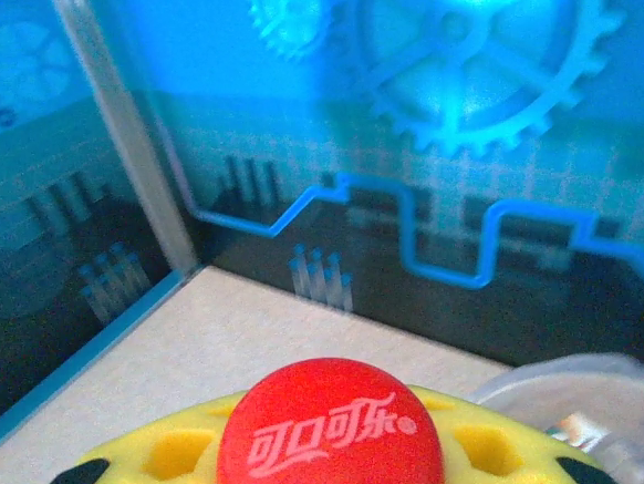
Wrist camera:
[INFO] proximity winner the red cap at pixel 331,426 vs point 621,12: The red cap at pixel 331,426.
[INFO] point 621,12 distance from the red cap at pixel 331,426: 46.1 cm.
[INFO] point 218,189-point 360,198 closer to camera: Point 360,198.
